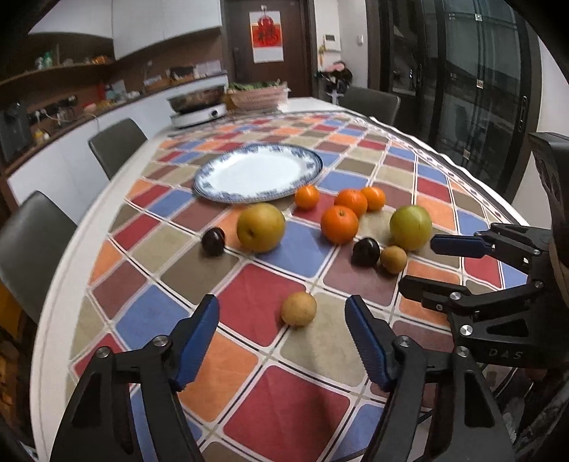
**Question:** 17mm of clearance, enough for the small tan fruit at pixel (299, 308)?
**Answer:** no

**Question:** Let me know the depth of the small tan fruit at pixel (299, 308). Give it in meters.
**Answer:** ~0.154m

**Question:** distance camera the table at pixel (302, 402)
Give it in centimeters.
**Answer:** ~12.1cm

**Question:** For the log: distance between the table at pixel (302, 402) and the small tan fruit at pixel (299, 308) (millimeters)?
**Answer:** ~70mm

